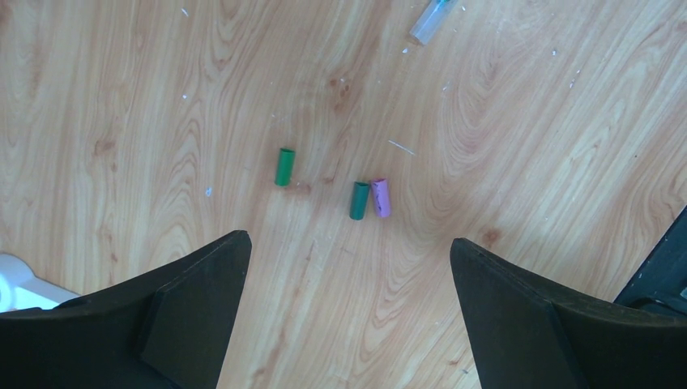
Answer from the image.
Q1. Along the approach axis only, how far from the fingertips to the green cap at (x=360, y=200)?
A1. 10.0 centimetres forward.

